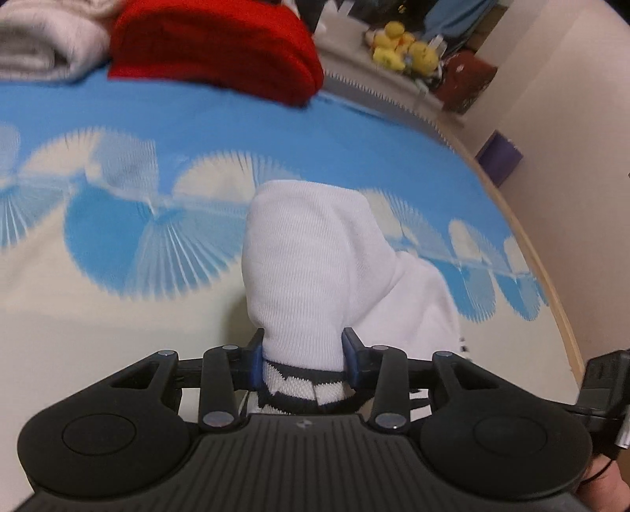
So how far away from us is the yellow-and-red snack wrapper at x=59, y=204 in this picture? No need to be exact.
I'd need a view that shows the yellow-and-red snack wrapper, and this one doesn't.
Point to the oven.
There isn't an oven in this view.
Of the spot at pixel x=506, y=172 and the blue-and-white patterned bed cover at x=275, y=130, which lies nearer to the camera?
The blue-and-white patterned bed cover at x=275, y=130.
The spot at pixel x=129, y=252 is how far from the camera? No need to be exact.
About 29 centimeters.
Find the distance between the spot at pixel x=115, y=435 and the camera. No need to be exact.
About 4 centimeters.
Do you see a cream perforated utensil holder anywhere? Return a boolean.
False
